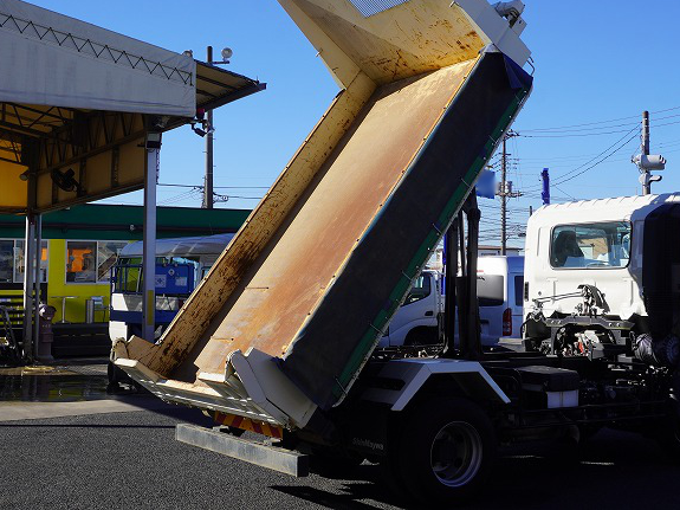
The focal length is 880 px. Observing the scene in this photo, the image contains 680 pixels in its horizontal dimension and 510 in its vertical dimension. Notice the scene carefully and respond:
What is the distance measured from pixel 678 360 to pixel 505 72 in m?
3.53

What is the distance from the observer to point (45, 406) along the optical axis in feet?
41.6

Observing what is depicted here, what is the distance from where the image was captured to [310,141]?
8.03 m

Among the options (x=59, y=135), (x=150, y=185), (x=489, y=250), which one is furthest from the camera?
(x=489, y=250)

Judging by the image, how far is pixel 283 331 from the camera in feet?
22.1

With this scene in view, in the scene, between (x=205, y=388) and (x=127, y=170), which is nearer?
(x=205, y=388)

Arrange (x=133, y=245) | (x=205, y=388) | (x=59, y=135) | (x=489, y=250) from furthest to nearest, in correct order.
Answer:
(x=489, y=250), (x=133, y=245), (x=59, y=135), (x=205, y=388)

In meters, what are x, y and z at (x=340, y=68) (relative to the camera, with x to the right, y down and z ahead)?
(0.00, -1.71, 8.09)

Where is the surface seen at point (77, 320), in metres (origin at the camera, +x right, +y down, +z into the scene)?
(-7.64, 1.89, 25.89)

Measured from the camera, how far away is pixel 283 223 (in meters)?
8.04

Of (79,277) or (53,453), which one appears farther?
(79,277)

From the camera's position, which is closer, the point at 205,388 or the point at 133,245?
the point at 205,388

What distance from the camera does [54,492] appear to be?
24.0 feet

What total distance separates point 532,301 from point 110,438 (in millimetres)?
4998

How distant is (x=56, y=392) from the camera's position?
566 inches

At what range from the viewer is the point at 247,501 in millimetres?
7091

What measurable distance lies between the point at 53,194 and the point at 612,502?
15412mm

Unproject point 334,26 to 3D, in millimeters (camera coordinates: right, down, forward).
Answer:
(-52, -2005, 7775)

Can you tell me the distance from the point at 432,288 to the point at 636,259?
335 inches

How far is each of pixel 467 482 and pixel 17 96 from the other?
870 centimetres

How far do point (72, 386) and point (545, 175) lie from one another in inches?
377

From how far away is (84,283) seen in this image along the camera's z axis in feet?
86.4

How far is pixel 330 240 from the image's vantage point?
23.2ft
